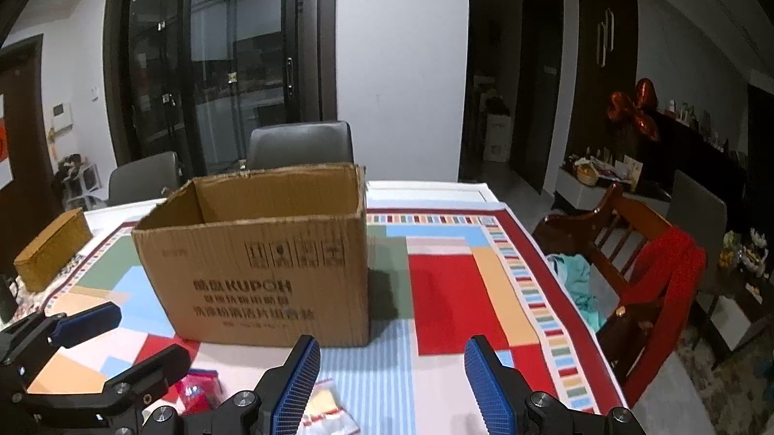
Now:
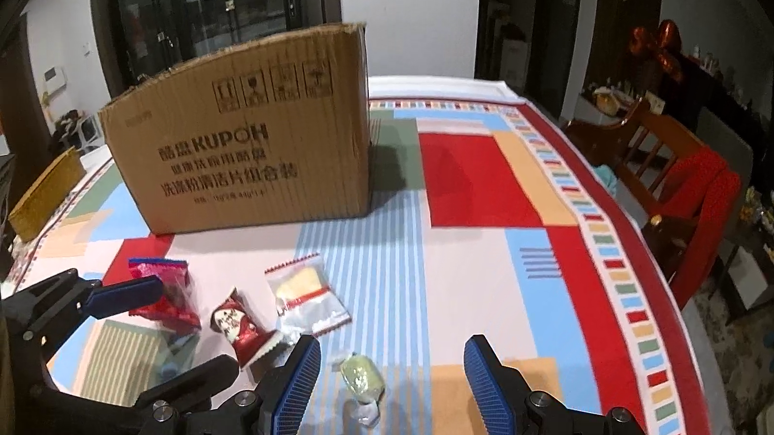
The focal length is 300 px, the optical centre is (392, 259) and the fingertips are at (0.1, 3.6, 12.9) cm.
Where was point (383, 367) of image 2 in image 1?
out of view
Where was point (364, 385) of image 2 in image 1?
out of view
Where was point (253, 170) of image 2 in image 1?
[277, 310]
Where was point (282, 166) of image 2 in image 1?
[302, 311]
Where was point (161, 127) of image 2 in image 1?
[196, 265]
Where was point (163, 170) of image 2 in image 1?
[195, 296]
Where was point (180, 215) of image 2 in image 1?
[208, 329]
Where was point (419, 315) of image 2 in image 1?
[410, 426]
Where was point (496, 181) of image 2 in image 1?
[472, 306]
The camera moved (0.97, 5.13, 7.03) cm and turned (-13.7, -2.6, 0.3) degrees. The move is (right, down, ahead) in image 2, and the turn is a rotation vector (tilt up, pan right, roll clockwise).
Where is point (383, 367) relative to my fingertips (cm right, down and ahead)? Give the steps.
In image 1: out of view, so can't triangulate
Estimated depth ≈ 16.6 cm
Right of the camera ≈ -0.5 cm
Down from the camera ≈ 6.3 cm
Offset = (right, down, depth) - fingertips = (-0.5, 6.3, 16.6) - (0.1, 3.6, 12.9) = (-0.6, 2.7, 3.7) cm
Would closing now pinch that exact spot? no
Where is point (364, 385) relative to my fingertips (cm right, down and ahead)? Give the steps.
In image 1: out of view, so can't triangulate
Estimated depth ≈ 15.1 cm
Right of the camera ≈ -1.5 cm
Down from the camera ≈ 6.8 cm
Offset = (right, down, depth) - fingertips = (-1.5, 6.8, 15.1) - (0.1, 3.6, 12.9) = (-1.6, 3.2, 2.2) cm
Would closing now pinch that exact spot? no
